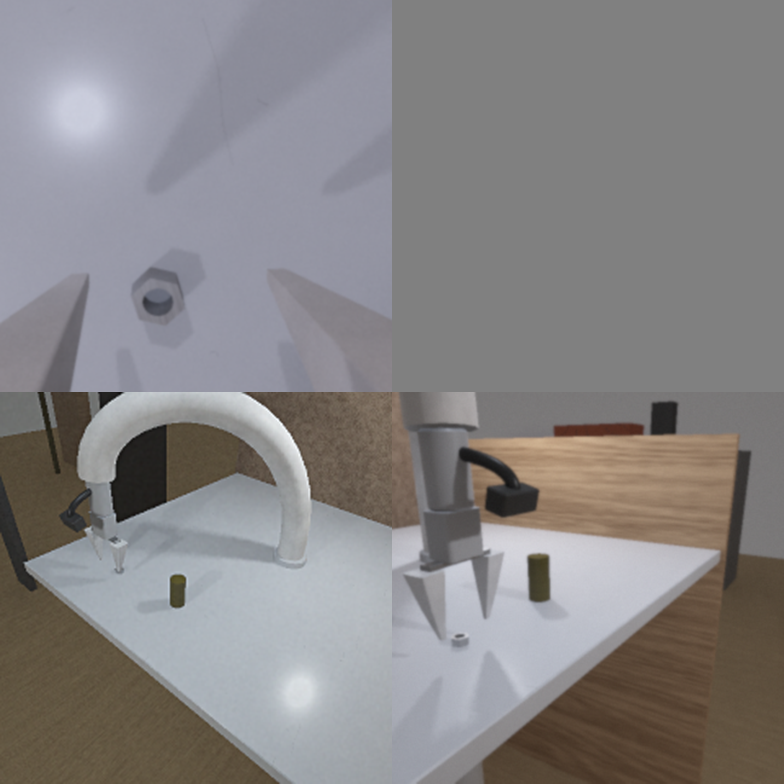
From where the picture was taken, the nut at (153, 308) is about 18.1cm away.
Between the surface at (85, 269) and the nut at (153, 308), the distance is 3.3cm.
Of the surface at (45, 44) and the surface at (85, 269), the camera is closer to the surface at (45, 44).
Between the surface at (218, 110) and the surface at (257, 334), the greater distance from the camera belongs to the surface at (257, 334).
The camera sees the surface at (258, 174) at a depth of 17.3cm.
